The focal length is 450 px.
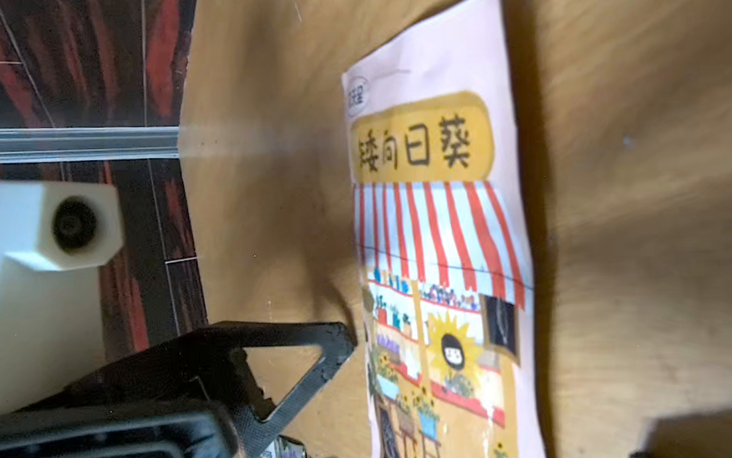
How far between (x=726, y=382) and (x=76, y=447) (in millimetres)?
167

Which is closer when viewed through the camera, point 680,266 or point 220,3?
point 680,266

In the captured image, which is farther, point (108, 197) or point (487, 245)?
point (108, 197)

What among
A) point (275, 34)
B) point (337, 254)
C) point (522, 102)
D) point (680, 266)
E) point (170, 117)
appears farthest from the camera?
point (170, 117)

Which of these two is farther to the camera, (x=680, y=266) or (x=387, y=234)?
(x=387, y=234)

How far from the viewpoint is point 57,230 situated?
18.4 centimetres

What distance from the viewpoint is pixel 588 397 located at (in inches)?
3.73

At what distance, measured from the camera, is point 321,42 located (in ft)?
0.694

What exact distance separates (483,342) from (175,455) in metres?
0.099

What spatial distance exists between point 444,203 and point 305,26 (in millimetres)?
138

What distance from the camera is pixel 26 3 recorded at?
0.522 m

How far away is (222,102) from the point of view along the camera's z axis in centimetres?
44.1

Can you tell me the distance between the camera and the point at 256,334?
0.776 feet

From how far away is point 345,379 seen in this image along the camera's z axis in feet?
0.804

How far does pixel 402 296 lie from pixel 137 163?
800 millimetres

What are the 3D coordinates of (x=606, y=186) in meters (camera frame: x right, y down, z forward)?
(0.049, -0.008, 0.083)

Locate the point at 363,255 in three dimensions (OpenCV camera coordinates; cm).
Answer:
(0.1, 1.1, 19.7)

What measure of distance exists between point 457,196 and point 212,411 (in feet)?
0.325

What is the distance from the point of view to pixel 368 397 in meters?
0.212

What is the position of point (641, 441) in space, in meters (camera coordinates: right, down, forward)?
(0.058, 0.042, 0.083)

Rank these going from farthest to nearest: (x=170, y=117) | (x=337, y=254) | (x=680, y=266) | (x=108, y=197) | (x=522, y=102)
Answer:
(x=170, y=117) > (x=337, y=254) > (x=108, y=197) > (x=522, y=102) > (x=680, y=266)

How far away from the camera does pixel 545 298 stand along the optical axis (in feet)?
0.339

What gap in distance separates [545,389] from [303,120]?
0.608ft
